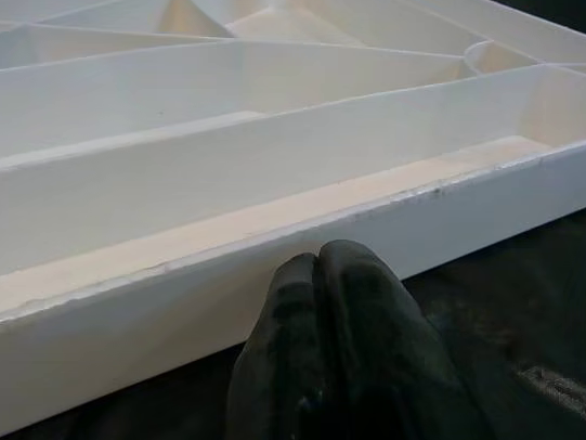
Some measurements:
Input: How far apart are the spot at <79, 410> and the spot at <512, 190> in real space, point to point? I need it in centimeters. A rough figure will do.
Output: 12
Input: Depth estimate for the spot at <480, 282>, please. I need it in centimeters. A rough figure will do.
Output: 14
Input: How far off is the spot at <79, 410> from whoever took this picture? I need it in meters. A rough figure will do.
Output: 0.09
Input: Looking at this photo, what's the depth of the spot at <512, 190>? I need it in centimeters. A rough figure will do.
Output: 13
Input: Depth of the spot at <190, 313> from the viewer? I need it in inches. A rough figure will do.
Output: 3
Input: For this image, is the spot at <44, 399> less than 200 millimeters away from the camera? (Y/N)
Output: Y.
